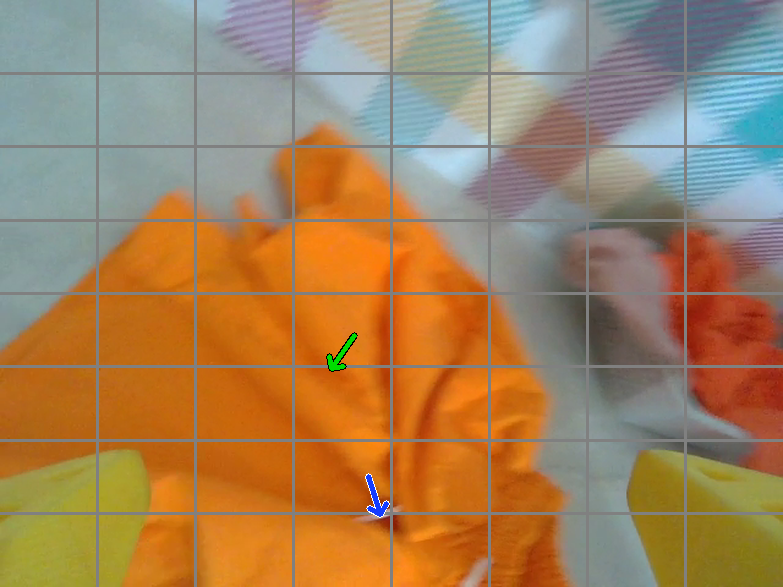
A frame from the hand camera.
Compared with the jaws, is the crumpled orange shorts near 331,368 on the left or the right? left
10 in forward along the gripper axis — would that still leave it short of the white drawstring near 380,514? no
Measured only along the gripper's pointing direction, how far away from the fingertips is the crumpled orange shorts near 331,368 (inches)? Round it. 9 in
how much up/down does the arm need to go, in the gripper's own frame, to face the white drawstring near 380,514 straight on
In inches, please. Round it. 8 in down
